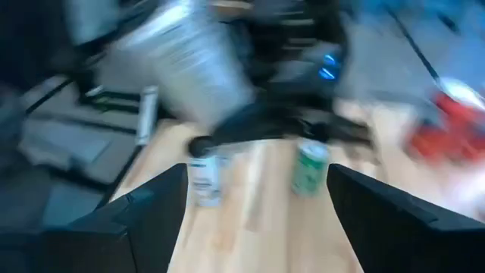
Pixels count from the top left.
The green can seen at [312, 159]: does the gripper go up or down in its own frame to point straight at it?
down
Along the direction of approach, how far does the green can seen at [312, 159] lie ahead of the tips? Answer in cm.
30.8
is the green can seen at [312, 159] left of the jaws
Nope.
